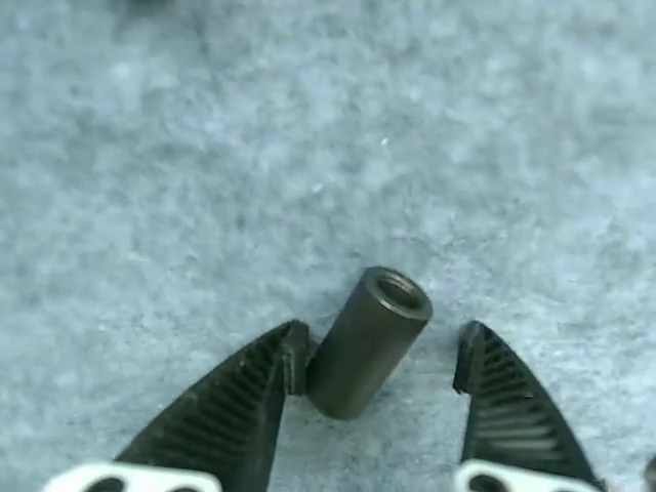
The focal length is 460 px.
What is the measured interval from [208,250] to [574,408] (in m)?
0.115

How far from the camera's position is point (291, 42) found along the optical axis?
0.269ft

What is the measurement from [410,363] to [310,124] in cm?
6.9

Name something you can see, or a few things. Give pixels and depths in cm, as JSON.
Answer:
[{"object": "dark hollow sleeve", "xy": [366, 339], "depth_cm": 9.9}]

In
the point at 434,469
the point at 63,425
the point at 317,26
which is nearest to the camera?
the point at 317,26

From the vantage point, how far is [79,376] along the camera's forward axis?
11.9 centimetres

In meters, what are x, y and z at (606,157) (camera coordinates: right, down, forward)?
(0.056, -0.019, 0.097)

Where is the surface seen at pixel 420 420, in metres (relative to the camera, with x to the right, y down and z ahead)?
(0.024, 0.051, 0.135)

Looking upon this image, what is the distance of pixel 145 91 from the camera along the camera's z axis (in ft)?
0.277

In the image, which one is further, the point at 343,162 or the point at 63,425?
the point at 63,425

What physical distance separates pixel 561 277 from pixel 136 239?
9.8 centimetres

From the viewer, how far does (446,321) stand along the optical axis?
11.7 centimetres

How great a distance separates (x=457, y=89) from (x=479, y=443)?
0.215ft

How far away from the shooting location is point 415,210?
0.100 metres

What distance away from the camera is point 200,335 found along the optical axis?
114 millimetres

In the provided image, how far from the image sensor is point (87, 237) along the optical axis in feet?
0.323

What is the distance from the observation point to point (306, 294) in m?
0.110

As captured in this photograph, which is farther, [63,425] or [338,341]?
[63,425]
